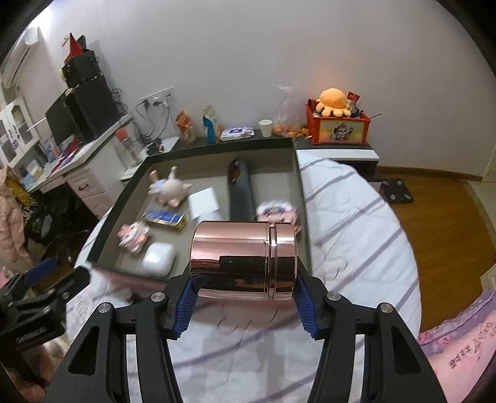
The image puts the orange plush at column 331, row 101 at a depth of 75.7 centimeters.
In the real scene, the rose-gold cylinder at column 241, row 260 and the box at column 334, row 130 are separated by 98.0 centimeters, point to point.
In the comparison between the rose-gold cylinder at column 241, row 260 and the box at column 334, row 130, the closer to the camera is the rose-gold cylinder.
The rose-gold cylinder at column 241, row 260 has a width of 5.2 centimeters.
